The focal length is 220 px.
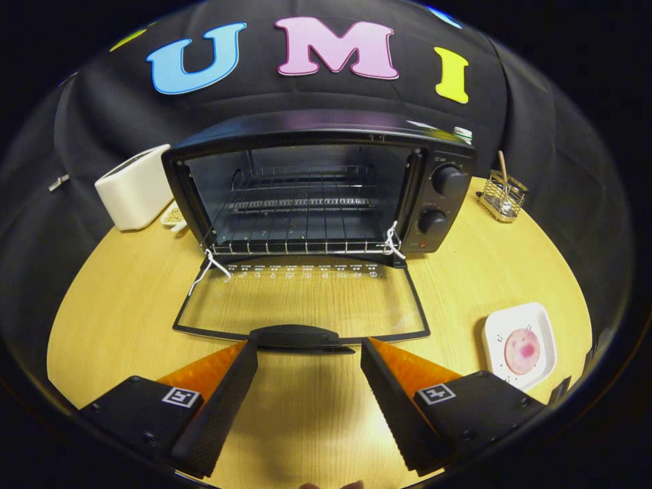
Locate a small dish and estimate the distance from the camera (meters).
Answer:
(173,217), 0.357 meters

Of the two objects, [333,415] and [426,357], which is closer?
[333,415]

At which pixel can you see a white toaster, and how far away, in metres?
(136, 187), 0.294 metres

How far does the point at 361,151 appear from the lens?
0.385 meters

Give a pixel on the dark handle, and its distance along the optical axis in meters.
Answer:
(295, 336), 0.208 meters

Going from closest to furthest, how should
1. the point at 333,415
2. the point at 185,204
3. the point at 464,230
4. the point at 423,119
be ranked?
1. the point at 333,415
2. the point at 185,204
3. the point at 464,230
4. the point at 423,119

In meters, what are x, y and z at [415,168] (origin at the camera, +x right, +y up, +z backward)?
(0.090, 0.088, -0.199)

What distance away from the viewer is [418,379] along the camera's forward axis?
0.082 meters

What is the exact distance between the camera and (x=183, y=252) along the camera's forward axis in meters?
0.310

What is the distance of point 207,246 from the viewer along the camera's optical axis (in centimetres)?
24.1

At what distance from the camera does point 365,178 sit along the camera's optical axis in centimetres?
38.5

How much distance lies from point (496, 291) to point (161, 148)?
704mm

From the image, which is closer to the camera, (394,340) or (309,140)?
(309,140)

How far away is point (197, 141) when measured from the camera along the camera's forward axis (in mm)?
160

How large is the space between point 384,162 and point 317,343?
26.9 cm

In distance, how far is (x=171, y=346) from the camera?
7.72 inches

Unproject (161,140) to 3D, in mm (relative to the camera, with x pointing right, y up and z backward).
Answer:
(-511, 392, -483)

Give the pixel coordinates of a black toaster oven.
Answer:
(319,187)

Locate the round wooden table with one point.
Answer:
[129, 305]

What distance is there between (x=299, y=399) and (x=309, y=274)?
0.574ft

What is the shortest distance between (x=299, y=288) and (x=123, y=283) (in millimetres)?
319

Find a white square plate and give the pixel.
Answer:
(540, 319)

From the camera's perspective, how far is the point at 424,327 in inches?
8.90
